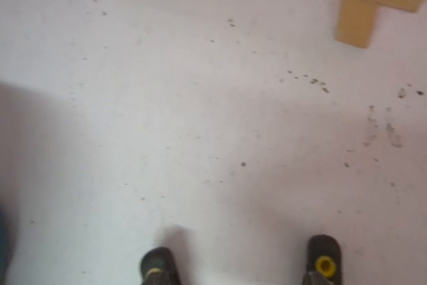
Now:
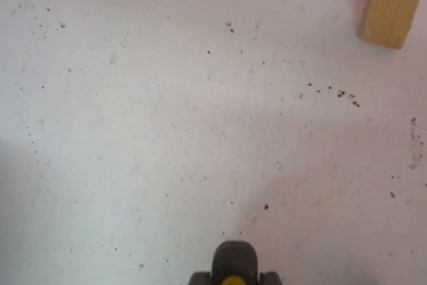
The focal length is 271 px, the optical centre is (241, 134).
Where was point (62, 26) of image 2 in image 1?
[104, 14]
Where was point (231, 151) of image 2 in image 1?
[221, 118]
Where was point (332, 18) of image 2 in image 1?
[314, 21]
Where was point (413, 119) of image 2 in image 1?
[371, 106]
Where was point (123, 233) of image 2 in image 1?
[132, 172]
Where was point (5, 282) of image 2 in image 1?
[43, 199]
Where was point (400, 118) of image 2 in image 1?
[361, 104]
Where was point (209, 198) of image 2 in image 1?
[200, 153]
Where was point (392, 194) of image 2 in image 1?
[346, 165]
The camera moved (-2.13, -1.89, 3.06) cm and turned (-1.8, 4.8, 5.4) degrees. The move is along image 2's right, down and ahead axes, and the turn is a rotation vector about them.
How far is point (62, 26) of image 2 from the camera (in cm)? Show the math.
Match in image 1: (104, 14)
Lens distortion: small, but non-square pixels can throw off triangulation
Depth by eye ≈ 14.0 cm
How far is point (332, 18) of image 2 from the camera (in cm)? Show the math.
Match in image 1: (314, 21)
Lens distortion: small, but non-square pixels can throw off triangulation
Depth by eye ≈ 13.4 cm
